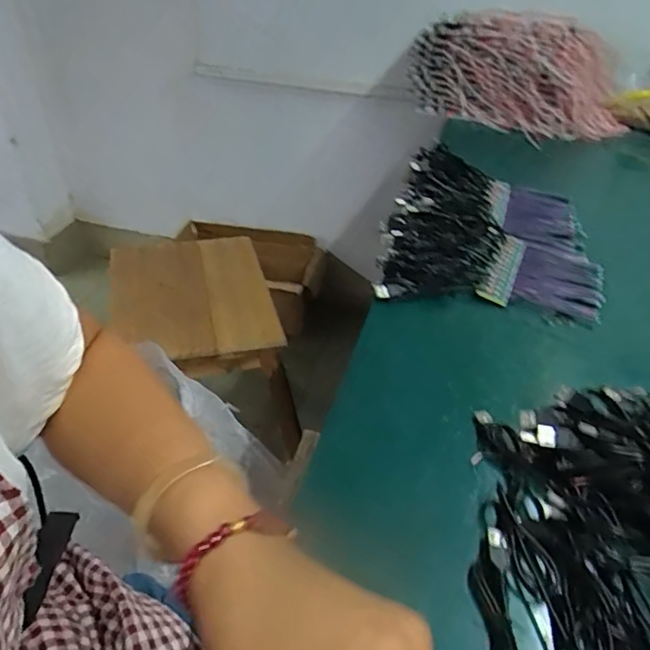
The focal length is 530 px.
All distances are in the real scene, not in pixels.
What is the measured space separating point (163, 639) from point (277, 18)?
135.3 centimetres

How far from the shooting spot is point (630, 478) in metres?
0.360

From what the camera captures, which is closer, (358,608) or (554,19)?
(358,608)

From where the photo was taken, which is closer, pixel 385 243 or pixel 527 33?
pixel 385 243

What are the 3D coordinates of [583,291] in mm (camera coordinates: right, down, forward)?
(296, -38, 602)

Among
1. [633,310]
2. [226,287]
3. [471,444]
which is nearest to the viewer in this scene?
[471,444]

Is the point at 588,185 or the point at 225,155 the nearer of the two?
the point at 588,185

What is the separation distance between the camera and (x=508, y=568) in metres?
0.334

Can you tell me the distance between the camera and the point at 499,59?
1.024 metres

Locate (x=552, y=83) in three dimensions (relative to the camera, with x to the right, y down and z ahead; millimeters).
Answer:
(432, -458, 1013)

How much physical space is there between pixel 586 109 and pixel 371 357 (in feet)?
2.742

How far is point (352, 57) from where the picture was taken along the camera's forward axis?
122.7 cm

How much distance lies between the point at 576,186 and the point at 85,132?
148.0cm

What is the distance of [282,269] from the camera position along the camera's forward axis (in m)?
1.611

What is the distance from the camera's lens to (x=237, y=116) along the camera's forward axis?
160.6 cm

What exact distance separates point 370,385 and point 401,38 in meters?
0.891

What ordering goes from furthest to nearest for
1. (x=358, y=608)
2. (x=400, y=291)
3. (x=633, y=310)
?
(x=633, y=310) > (x=400, y=291) > (x=358, y=608)

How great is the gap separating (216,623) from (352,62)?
1265 mm

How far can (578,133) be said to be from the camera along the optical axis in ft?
3.457

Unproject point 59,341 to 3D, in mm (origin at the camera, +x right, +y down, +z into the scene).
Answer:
(-155, 10, 315)

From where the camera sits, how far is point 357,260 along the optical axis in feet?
6.007

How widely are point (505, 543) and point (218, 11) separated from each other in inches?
58.78

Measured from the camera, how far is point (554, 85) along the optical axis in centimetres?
101.5
